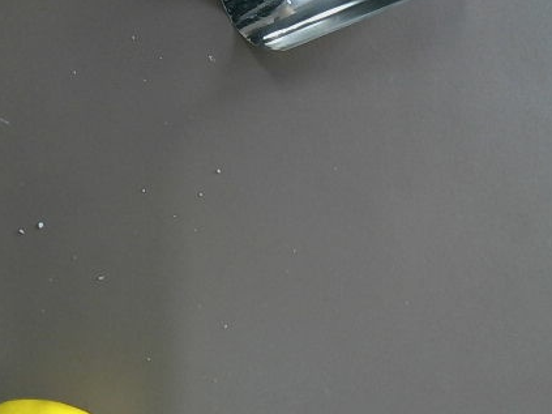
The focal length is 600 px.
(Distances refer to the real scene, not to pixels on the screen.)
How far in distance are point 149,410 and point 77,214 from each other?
0.12 meters

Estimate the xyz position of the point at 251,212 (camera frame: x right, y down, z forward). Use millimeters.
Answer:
(-14, 3, 343)

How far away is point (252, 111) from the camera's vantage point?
0.34 meters

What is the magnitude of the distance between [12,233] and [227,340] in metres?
0.14

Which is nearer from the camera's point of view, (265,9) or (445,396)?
(265,9)

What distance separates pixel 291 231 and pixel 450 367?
12.0 centimetres

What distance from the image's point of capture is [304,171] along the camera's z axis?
1.120 ft

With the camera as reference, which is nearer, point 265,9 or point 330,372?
point 265,9

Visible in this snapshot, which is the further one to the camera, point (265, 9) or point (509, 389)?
point (509, 389)

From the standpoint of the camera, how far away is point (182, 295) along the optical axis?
345 mm

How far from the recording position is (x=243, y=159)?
0.34 meters

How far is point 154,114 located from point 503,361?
244 millimetres

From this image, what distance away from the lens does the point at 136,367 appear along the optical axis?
0.35 metres

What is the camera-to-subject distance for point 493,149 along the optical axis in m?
0.34

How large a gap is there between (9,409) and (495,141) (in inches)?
11.71

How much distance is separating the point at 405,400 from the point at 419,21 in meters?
0.22

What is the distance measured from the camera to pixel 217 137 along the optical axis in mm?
340

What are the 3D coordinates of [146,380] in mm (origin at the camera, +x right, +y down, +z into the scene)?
(-73, 98, 348)

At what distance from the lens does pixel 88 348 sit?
0.35 meters

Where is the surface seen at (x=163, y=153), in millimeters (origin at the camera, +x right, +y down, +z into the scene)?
(-63, -30, 341)

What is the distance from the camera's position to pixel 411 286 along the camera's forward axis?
1.134 ft
